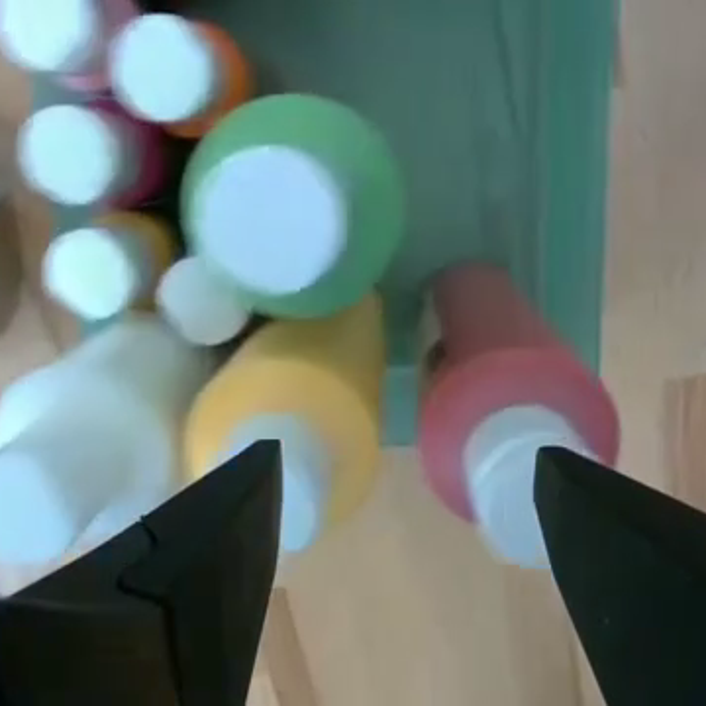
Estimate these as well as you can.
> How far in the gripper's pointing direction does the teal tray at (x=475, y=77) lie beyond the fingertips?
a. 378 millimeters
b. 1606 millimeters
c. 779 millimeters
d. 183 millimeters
d.
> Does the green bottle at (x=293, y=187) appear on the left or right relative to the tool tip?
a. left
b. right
a.
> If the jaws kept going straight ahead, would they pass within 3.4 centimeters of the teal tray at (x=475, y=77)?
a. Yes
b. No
b.
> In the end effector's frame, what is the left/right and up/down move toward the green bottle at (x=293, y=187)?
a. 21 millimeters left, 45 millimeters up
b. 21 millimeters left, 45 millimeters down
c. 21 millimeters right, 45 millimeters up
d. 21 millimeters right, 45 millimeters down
a.
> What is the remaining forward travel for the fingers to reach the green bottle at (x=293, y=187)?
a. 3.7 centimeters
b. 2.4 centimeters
b.
